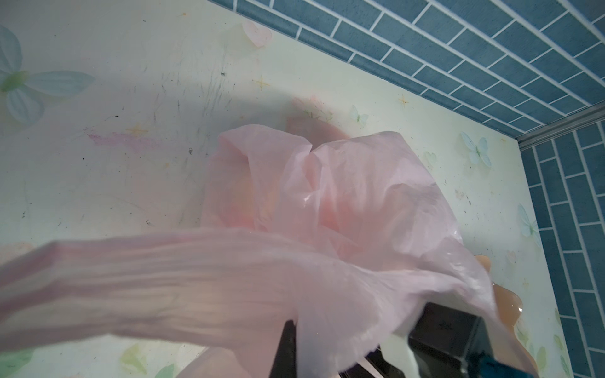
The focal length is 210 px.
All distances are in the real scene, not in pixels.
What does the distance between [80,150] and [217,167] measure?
150 millimetres

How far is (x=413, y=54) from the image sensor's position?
0.452m

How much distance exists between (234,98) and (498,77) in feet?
1.985

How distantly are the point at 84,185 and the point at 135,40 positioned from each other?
0.676 feet

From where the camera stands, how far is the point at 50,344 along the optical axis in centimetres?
20.4

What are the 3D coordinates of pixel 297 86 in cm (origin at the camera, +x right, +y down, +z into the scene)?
(0.6, -20.2, 38.4)

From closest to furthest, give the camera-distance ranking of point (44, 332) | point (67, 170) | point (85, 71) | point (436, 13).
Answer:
point (44, 332)
point (67, 170)
point (85, 71)
point (436, 13)

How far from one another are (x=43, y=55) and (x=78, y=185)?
6.28 inches

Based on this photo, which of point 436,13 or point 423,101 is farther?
point 423,101

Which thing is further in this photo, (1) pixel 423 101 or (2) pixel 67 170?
(1) pixel 423 101

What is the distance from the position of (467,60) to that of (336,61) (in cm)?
29.1

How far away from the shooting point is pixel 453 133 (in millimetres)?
536

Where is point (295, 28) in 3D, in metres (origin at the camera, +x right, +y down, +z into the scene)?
(0.002, -0.324, 0.413)

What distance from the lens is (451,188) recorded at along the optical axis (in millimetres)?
485

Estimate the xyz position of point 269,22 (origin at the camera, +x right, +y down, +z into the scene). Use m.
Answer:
(-0.048, -0.330, 0.407)

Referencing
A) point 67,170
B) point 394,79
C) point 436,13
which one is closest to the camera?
point 67,170

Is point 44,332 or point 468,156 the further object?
point 468,156

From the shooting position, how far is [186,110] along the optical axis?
0.302 meters

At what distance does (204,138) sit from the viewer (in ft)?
0.991

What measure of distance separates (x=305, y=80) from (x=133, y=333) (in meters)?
0.430

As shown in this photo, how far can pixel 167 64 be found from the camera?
12.12 inches

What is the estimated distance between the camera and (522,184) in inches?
24.25

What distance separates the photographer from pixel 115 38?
290mm
